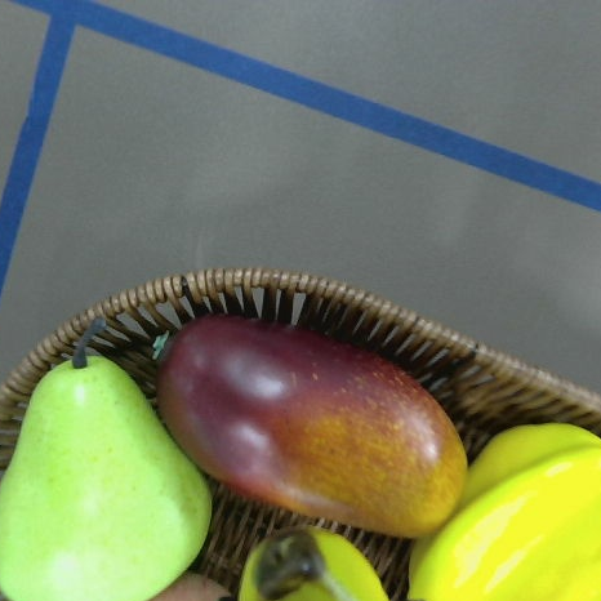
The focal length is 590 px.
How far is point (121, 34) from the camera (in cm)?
23.6
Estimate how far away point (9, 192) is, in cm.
24.8
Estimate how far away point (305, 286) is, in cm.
21.2
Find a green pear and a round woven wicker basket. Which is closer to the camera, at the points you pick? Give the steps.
Green pear: at (102, 508), depth ≈ 19.2 cm
Round woven wicker basket: at (489, 392), depth ≈ 22.4 cm
Compare the depths: 19.2 < 22.4
Answer: green pear
